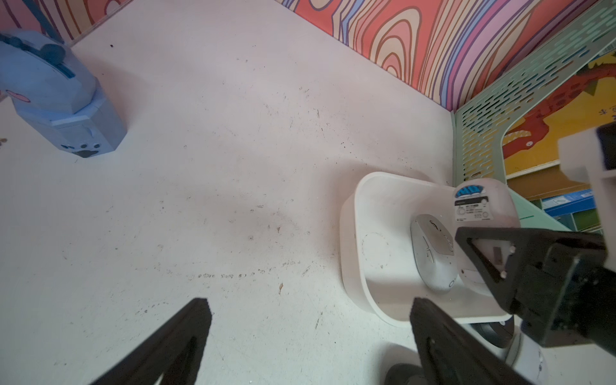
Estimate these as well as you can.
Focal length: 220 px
> After a 10 cm push forward along its pointing axis, is the end effector still shy of the white mouse at (431, 237)? Return a boolean.
True
> How much left-right adjustment before the fingers are lined up with the white mouse at (431, 237) in centimetres?
Right by 18.1 cm
